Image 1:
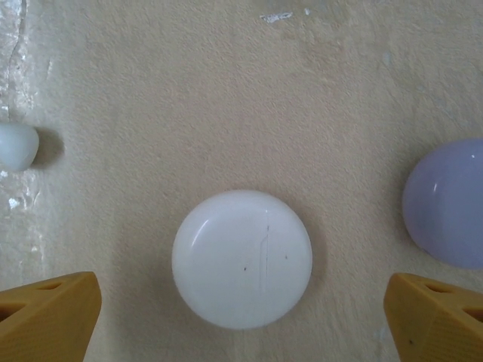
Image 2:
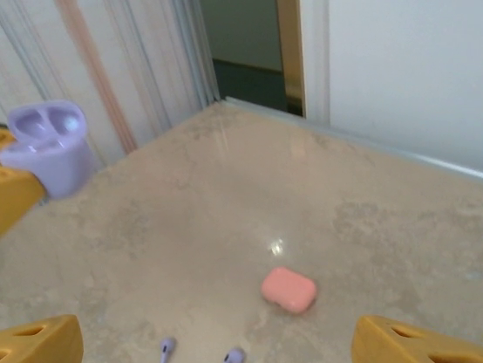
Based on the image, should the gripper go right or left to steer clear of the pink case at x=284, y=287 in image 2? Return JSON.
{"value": "left"}
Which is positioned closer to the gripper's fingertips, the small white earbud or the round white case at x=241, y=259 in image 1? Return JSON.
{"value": "round white case"}
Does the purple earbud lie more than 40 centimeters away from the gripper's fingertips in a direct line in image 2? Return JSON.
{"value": false}
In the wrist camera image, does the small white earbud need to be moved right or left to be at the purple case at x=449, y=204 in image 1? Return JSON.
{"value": "right"}
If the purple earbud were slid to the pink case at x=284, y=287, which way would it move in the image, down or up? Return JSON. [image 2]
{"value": "up"}
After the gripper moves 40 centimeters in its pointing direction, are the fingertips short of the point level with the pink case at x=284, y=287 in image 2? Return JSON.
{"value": false}
